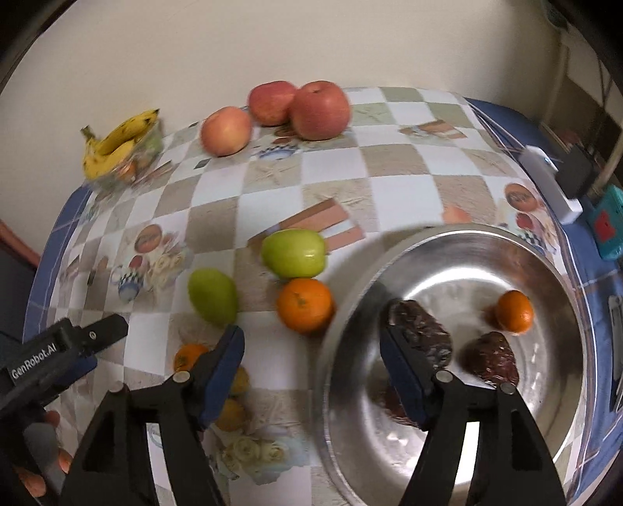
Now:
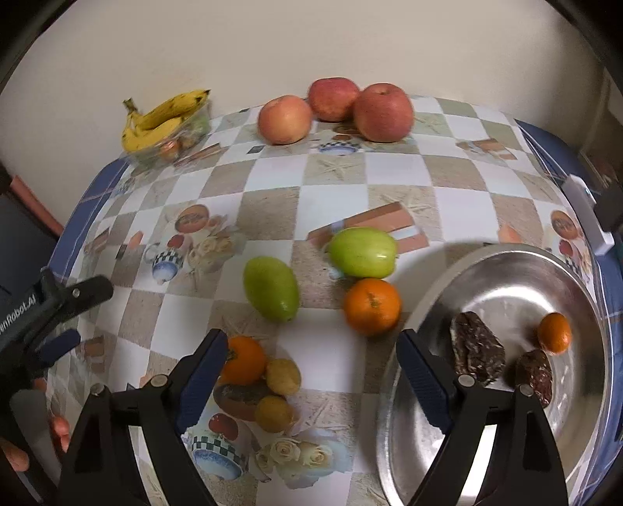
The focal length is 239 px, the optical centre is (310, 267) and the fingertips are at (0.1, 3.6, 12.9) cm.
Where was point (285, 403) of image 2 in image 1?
[236, 404]
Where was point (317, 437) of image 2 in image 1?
[272, 434]
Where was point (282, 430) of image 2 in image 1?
[239, 429]
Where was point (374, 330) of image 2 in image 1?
[306, 328]
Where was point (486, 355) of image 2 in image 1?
[426, 344]
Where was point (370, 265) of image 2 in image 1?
[298, 265]
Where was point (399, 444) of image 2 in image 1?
[347, 437]
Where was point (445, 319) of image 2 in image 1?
[385, 310]
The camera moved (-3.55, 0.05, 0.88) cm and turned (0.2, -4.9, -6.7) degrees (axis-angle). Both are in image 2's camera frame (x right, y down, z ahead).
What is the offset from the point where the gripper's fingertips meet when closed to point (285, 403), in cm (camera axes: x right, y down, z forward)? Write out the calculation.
Same point in image 1: (236, 404)
Lens distortion: too large to triangulate
Depth by eye: about 14.3 cm
Right of the camera: about -1.7 cm
Down from the camera: about 9.2 cm
Offset = (right, down, depth) - fingertips = (-1.7, 9.2, 14.3) - (0.1, 3.6, 12.9) = (-1.8, 5.6, 1.4) cm
Is that point where the fingertips would close? no
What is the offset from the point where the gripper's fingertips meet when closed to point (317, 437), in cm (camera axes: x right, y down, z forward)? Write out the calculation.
Same point in image 1: (272, 434)
Lens distortion: too large to triangulate
Depth by eye: about 13.9 cm
Right of the camera: about 0.5 cm
Down from the camera: about 12.1 cm
Offset = (right, down, depth) - fingertips = (0.5, 12.1, 13.9) - (0.1, 3.6, 12.9) = (0.4, 8.5, 1.0) cm
Is that point where the fingertips would close? no
